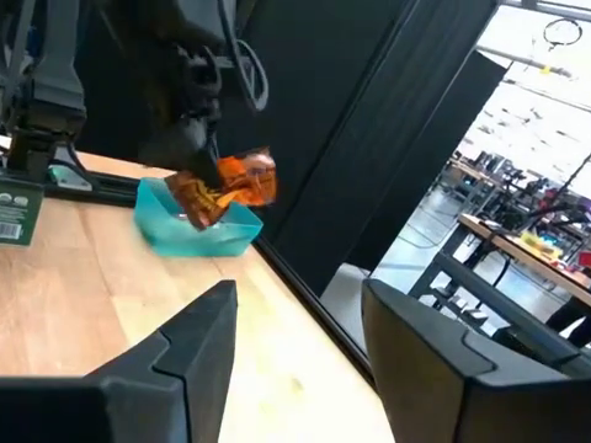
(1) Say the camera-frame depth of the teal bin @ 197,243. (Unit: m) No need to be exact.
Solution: 0.6 metres
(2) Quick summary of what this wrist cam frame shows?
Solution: A robot arm holds a shiny orange-brown packet by a teal bin on a wooden table, with a cluttered workshop in the background and the camera's own black gripper fingers in the foreground.
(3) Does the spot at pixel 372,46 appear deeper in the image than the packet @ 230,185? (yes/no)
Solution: yes
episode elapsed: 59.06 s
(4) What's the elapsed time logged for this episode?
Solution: 59.06 s
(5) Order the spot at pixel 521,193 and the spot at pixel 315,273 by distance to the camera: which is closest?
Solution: the spot at pixel 315,273
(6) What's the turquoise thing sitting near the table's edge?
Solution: It's an open-top plastic bin.
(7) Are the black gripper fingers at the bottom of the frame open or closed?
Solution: Open
